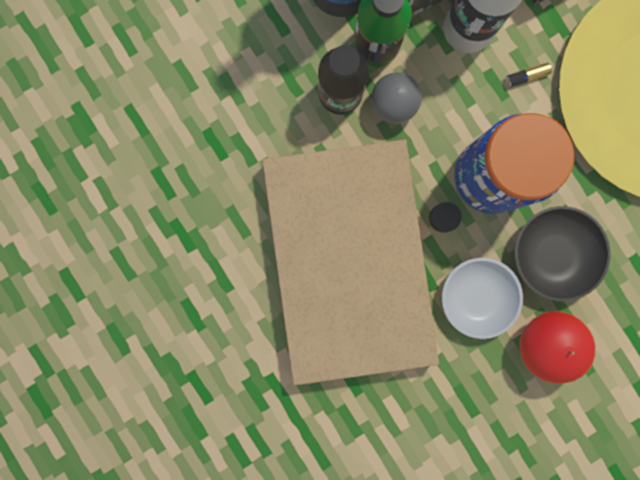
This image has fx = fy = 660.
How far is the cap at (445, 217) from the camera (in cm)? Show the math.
Physical span ≈ 3.6 cm
Endpoints: (429, 217), (461, 217)
Apparent span = 461 − 429 = 32 px
Depth = focal length × physical span ÷ apparent span = 660 × 3.6 ÷ 32 = 74.2 cm
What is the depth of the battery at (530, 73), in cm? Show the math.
Physical span ≈ 5.3 cm
Endpoints: (506, 82), (550, 67)
Apparent span = √((550 − 506)² + (82 − 67)²) = 46 px
Depth = focal length × physical span ÷ apparent span = 660 × 5.3 ÷ 46 = 76.0 cm
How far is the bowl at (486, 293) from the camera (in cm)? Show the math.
Physical span ≈ 8.9 cm
Endpoints: (454, 326), (510, 270)
Apparent span = √((510 − 454)² + (326 − 270)²) = 79 px
Depth = focal length × physical span ÷ apparent span = 660 × 8.9 ÷ 79 = 74.4 cm
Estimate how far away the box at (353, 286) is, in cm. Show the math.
Physical span ≈ 24.9 cm
Endpoints: (334, 149), (366, 374)
Apparent span = √((366 − 334)² + (374 − 149)²) = 227 px
Depth = focal length × physical span ÷ apparent span = 660 × 24.9 ÷ 227 = 72.4 cm
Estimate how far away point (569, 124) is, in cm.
74.6
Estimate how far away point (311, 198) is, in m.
0.725
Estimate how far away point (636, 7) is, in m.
0.757
